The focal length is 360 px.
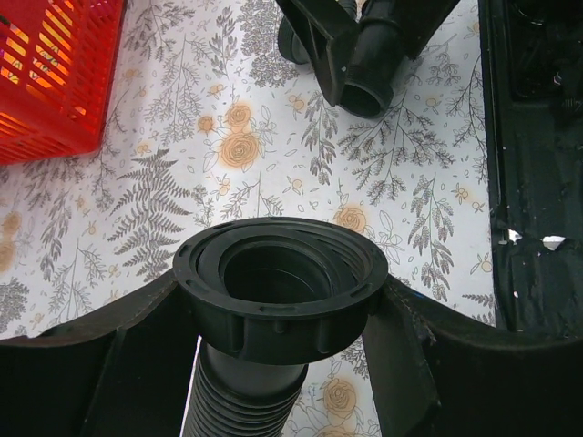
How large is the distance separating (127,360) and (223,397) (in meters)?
0.064

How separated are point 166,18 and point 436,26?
353mm

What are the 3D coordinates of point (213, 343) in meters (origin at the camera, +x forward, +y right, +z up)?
(0.101, -0.020, -0.034)

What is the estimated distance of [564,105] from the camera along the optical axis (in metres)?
0.306

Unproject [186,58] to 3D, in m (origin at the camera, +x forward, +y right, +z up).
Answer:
(0.436, -0.120, 0.200)

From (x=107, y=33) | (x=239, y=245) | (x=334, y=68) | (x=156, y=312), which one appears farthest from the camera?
(x=107, y=33)

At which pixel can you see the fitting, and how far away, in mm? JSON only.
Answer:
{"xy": [364, 69], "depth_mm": 299}

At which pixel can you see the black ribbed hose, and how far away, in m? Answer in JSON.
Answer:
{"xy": [242, 396], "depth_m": 0.126}

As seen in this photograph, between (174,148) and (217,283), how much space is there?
32.1 centimetres

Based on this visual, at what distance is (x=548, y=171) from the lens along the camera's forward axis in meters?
0.295

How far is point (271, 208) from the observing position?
34.7cm

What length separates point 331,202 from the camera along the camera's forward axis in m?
0.334

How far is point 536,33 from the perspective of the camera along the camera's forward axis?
32.9cm

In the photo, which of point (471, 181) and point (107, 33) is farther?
point (107, 33)

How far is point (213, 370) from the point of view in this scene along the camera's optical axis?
12.5cm

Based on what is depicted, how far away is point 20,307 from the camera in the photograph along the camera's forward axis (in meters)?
0.391

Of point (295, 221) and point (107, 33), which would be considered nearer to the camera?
point (295, 221)

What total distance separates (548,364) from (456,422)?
3.0 centimetres

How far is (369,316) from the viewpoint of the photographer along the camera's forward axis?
0.120m
